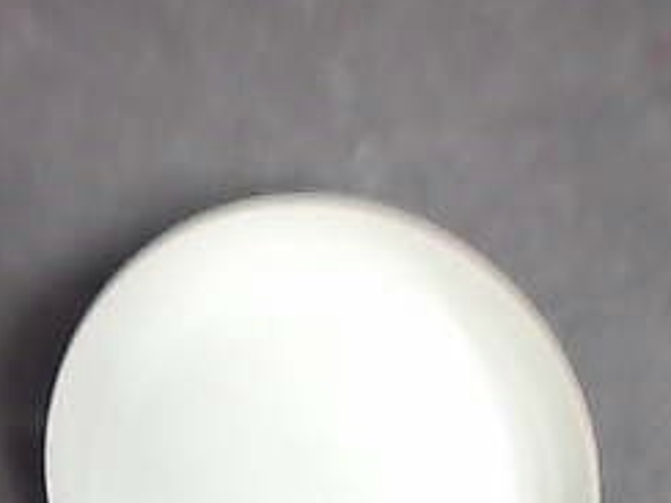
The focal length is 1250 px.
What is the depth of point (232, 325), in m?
0.467
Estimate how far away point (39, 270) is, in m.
0.461
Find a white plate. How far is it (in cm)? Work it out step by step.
Position in the image: (320, 465)
Opposite edges: (45, 476), (598, 476)
Span in pixels = 598 - 45 = 553 px
True span ≈ 20.3 cm
Depth = focal length × true span / span in pixels = 1250 × 20.3 / 553 = 45.9 cm
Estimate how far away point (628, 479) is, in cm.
52.6
